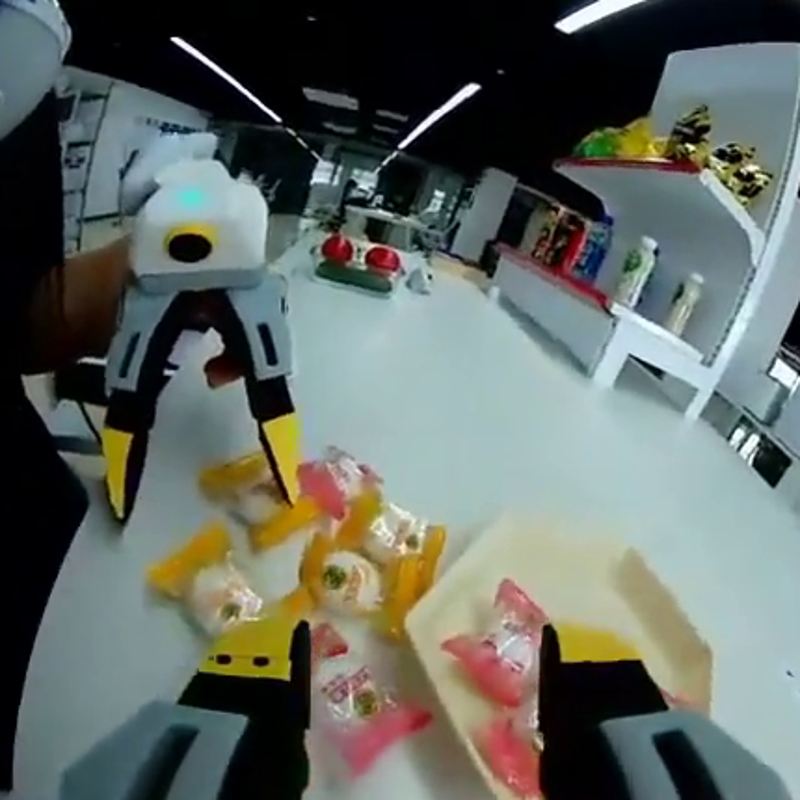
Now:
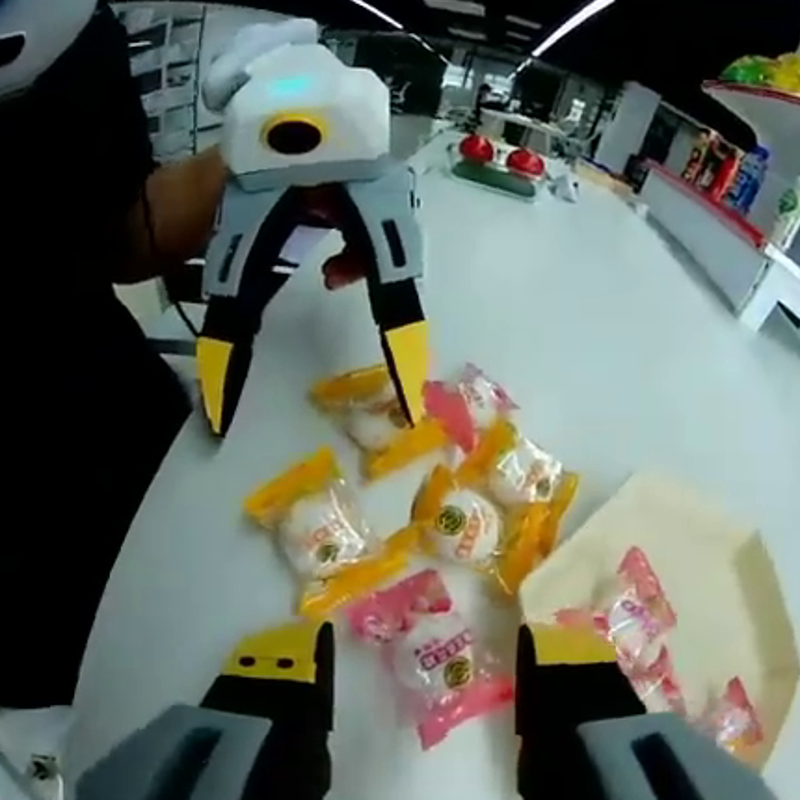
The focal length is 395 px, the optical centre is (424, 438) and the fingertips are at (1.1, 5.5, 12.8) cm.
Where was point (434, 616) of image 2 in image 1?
[334, 658]
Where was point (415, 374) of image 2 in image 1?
[290, 459]
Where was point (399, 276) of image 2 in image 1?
[272, 373]
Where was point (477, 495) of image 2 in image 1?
[354, 555]
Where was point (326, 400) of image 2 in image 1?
[214, 485]
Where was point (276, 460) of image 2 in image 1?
[175, 538]
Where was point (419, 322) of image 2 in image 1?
[290, 414]
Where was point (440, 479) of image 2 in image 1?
[320, 544]
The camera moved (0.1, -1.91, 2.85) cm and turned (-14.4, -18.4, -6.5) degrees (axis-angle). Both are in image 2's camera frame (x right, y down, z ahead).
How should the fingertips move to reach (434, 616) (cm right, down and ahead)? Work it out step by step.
In image 1: (334, 658)
Lens distortion: too large to triangulate
Depth ≈ 14.9 cm
Right of the camera ≈ 0.4 cm
Down from the camera ≈ 7.3 cm
From the fingertips = (right, down, depth) - fingertips = (0.4, 7.3, 14.9) - (1.1, 5.5, 12.8) = (-0.7, 1.8, 2.1) cm
If I closed now, would that point be between the fingertips? no
